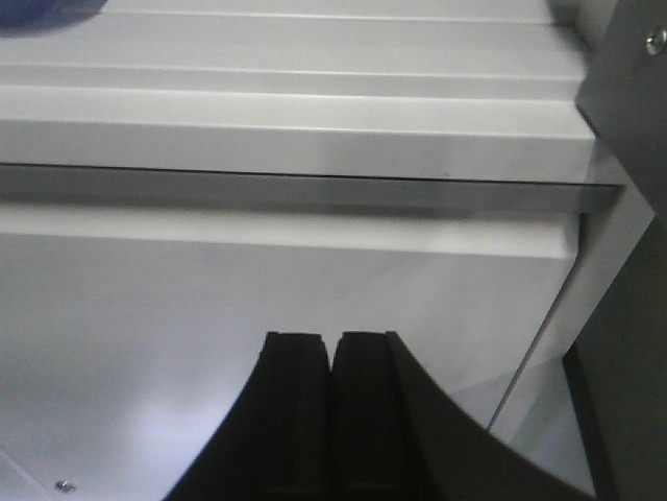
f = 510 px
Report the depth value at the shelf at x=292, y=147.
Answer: 20.5 cm.
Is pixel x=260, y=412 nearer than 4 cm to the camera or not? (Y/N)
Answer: N.
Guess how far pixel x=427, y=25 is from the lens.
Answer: Approximately 24.8 cm.
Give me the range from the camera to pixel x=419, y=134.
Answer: 20.3 cm from the camera.
